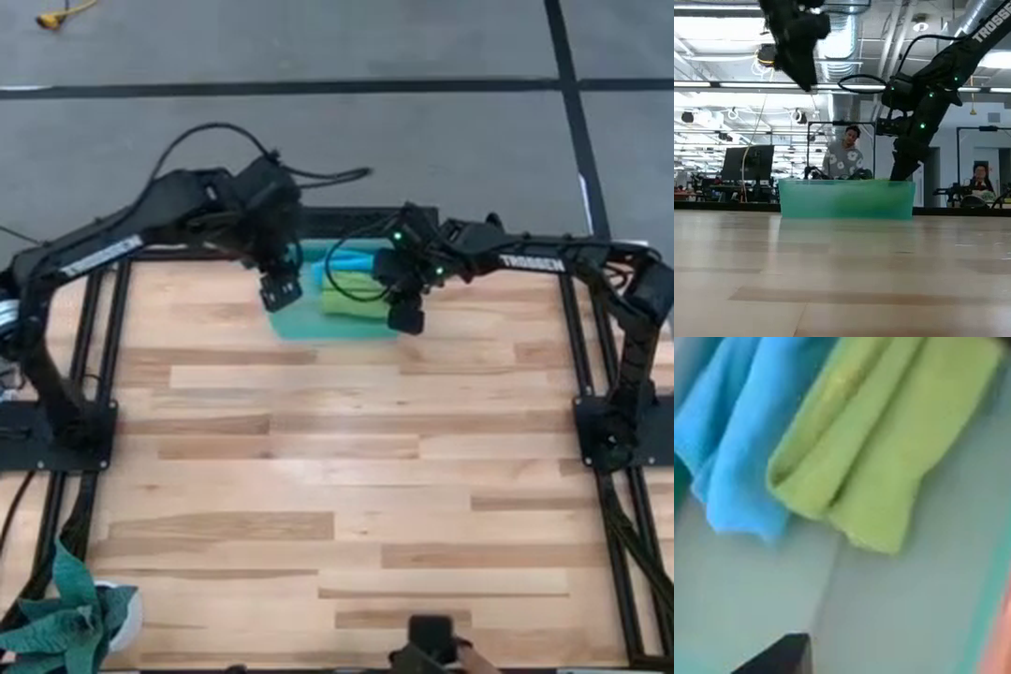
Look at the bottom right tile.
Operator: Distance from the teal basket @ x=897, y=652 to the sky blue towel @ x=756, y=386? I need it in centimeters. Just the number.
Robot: 14.7
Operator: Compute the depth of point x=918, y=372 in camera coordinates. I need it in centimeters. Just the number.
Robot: 31.8
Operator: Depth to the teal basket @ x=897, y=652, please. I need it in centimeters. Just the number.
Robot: 33.2
